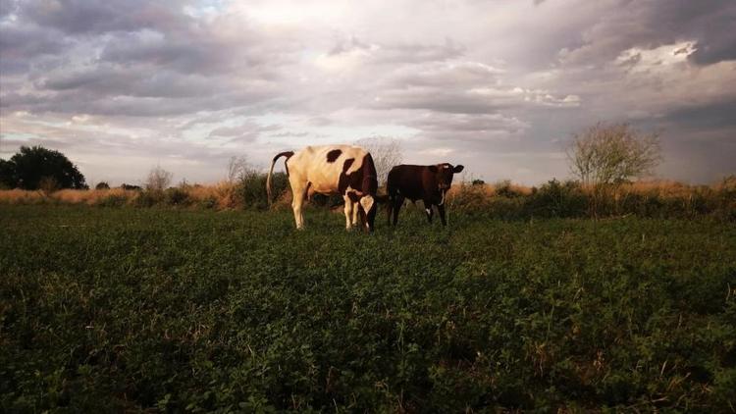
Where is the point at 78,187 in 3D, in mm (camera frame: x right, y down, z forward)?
(-33026, -2187, 58438)

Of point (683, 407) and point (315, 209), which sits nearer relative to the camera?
point (683, 407)

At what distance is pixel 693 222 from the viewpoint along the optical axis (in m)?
14.1

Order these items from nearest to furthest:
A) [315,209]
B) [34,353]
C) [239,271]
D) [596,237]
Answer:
[34,353], [239,271], [596,237], [315,209]

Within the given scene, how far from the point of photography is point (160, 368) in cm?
436

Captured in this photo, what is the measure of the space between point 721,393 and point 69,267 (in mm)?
8456

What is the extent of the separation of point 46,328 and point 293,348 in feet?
9.01

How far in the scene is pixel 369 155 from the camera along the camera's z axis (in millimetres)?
13898

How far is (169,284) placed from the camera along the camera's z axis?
6.96 meters

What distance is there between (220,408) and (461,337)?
2.43 metres

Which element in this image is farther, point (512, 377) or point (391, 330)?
point (391, 330)

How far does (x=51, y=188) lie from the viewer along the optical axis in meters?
33.8

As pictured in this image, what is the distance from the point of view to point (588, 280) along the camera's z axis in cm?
686

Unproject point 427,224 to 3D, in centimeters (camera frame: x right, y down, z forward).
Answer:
(166, 48, 1432)

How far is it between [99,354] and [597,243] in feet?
28.8

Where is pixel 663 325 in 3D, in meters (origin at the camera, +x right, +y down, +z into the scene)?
(3.12, 1.25, 5.40)

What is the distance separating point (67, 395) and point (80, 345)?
1025 mm

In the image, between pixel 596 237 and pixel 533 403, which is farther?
pixel 596 237

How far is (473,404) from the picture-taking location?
12.8 feet

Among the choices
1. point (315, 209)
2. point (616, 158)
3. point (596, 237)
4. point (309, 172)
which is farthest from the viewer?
point (315, 209)

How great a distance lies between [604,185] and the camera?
1725cm

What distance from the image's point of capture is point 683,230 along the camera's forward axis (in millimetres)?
12562

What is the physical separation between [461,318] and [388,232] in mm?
6813
